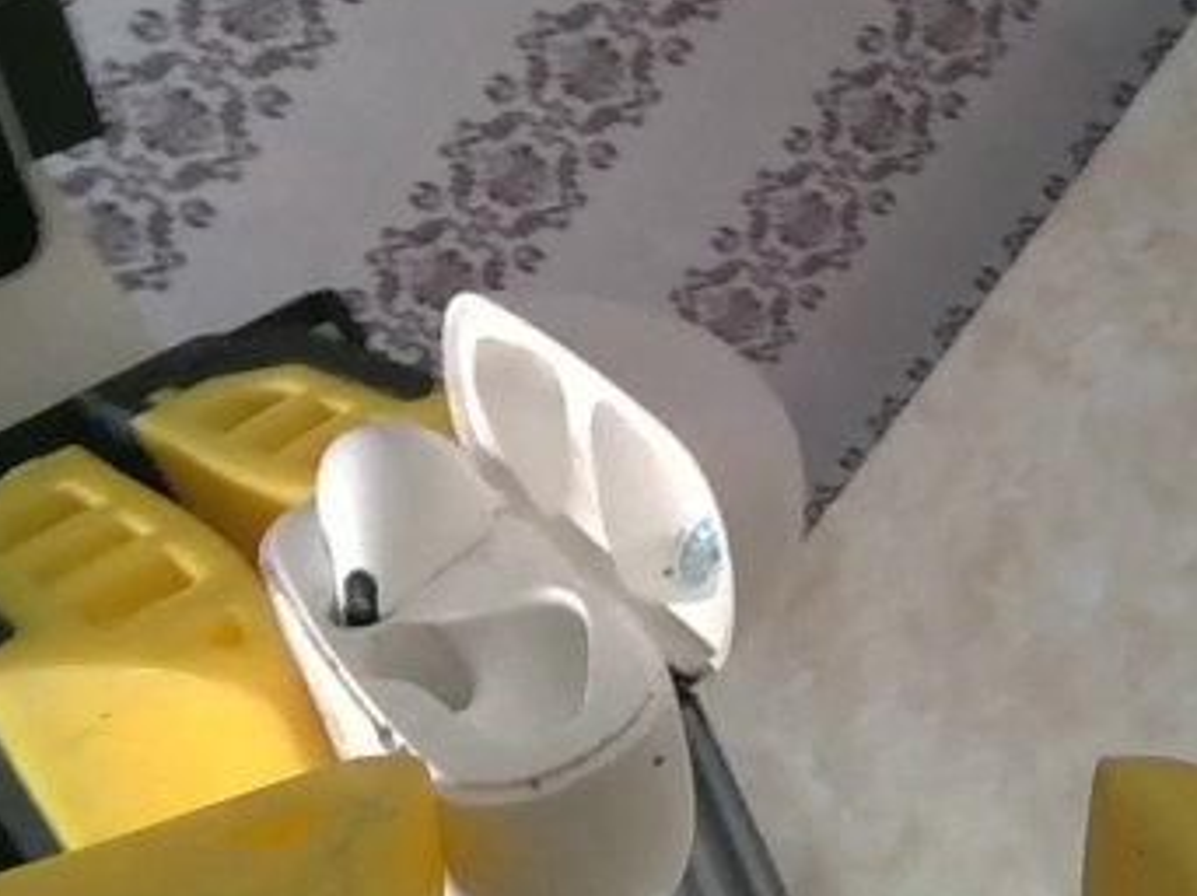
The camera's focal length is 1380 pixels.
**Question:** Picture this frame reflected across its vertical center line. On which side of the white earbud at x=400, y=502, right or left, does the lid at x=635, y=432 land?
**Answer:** Left

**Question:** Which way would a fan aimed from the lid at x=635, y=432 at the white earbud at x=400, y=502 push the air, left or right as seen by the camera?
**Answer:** Left

